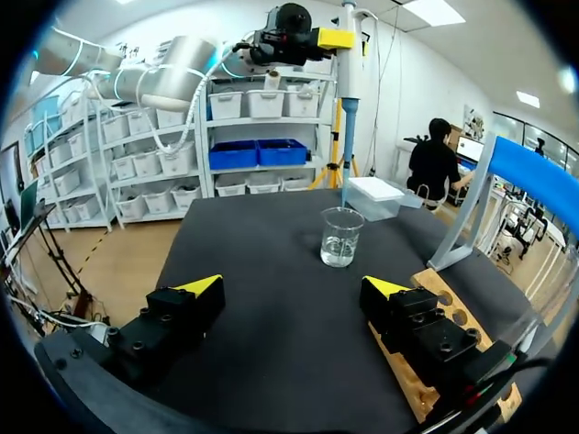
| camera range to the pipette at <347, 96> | 0.18 m |
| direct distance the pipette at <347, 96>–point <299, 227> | 0.28 m |
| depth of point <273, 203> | 0.51 m |
